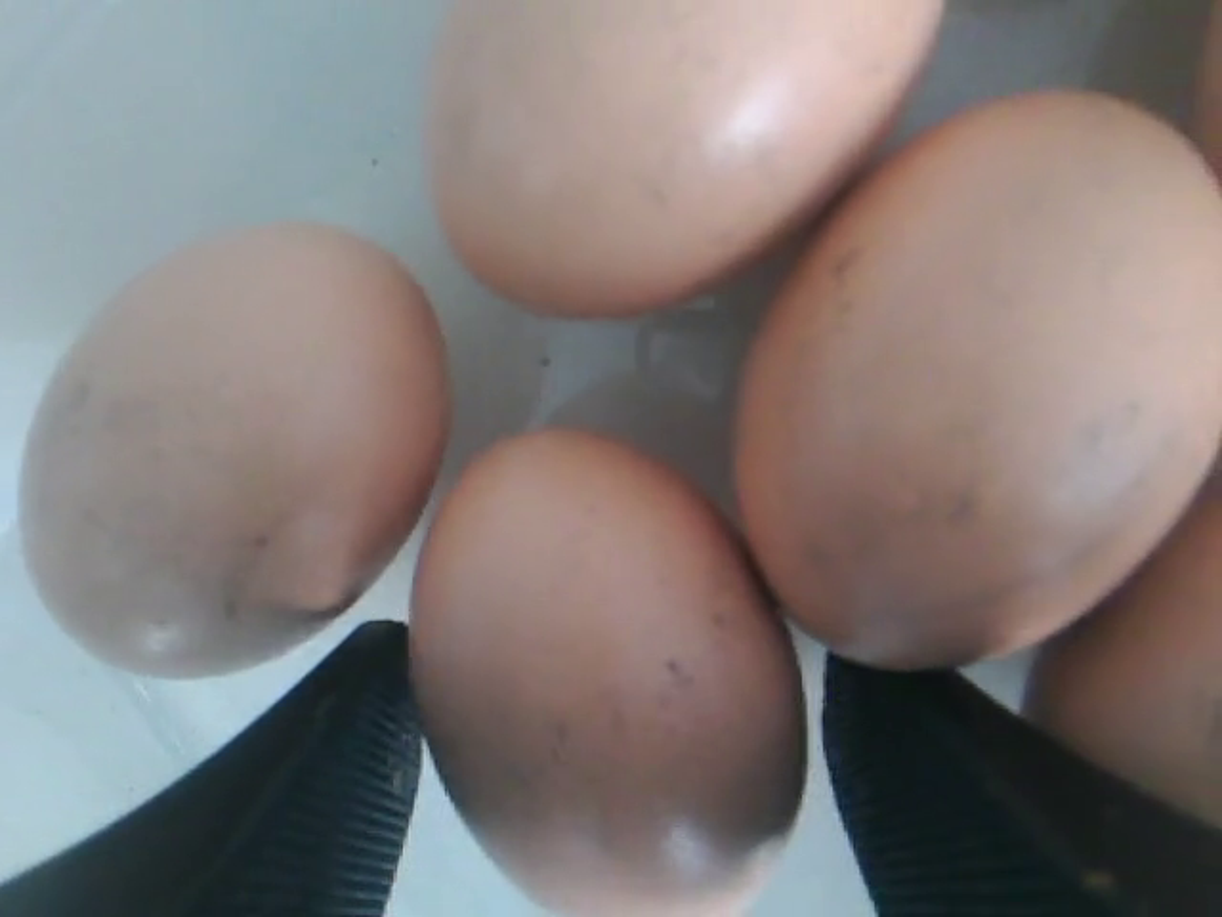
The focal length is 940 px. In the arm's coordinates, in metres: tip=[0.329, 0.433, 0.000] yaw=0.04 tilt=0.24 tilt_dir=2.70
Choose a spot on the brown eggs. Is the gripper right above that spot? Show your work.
Brown eggs: pixel (611, 688)
Where the gripper would land: (620, 686)
Error right in the image ~ 0.004 m
Error up in the image ~ 0.016 m
Image right, in the arm's axes = (cos(yaw), sin(yaw)) = (cos(0.04), sin(0.04)) = (0.999, 0.040)
Image up, in the arm's axes = (-sin(yaw), cos(yaw)) = (-0.040, 0.999)
Move = error right * image right + error up * image up = 0.004 * (0.999, 0.040) + 0.016 * (-0.040, 0.999) = (0.003, 0.016) m
Goal = tip + move = (0.329, 0.433) + (0.003, 0.016) = (0.332, 0.449) m
Distance to move = sqrt(0.003**2 + 0.016**2) = 0.016 m
Lined up (within 0.02 m)? 0.016 < 0.02, so yes
